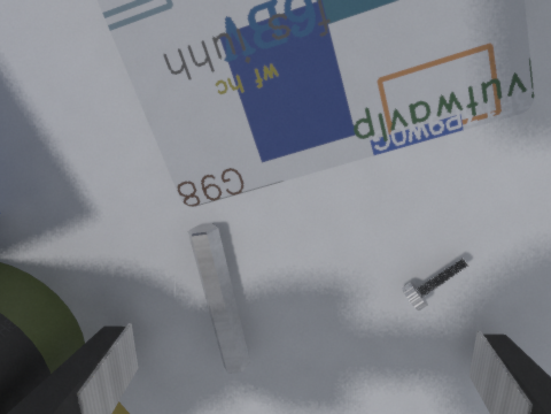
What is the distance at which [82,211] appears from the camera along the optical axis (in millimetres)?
102

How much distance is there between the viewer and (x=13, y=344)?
0.309ft

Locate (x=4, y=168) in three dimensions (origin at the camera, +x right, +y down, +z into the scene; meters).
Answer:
(-0.069, -0.010, 0.100)

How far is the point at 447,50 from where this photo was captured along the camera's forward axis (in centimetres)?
8.0

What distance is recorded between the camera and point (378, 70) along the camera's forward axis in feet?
0.272

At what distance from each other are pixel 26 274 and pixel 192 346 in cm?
5.0

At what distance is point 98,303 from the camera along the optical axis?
0.365ft

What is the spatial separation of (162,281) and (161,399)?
1.68 inches

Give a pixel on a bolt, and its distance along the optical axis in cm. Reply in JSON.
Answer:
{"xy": [432, 283], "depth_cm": 9.5}

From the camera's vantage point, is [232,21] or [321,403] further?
[321,403]

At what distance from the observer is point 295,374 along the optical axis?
11.3 centimetres

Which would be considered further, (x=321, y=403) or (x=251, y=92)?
(x=321, y=403)

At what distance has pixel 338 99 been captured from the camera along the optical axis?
0.086 metres

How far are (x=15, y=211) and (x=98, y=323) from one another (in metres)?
0.038

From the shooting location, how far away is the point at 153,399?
12.2 centimetres

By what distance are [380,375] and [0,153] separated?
0.119 meters

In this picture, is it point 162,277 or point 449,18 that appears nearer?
point 449,18

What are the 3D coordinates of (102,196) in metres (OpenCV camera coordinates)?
(-0.044, -0.003, 0.100)
